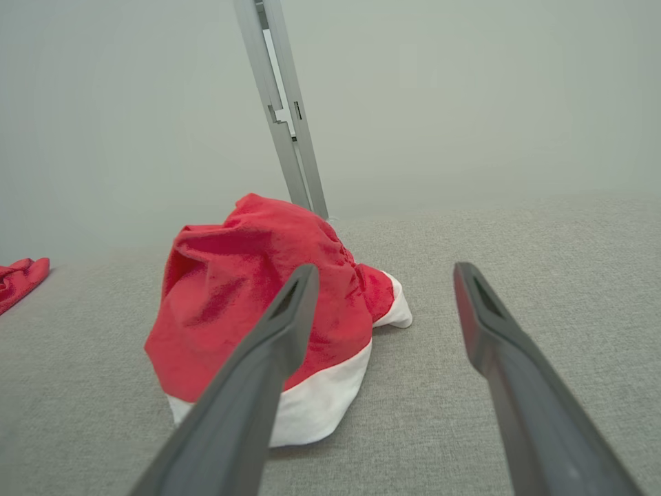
What distance is the surface at (281, 142) from the camera at? Round it. -> 0.74 m.
Tell me which of the surface at (52, 107) and the surface at (45, 433) sits nearer to the lens. -> The surface at (45, 433).
Determine whether the surface at (318, 231) or the surface at (501, 75) is closer to the camera. -> The surface at (318, 231).
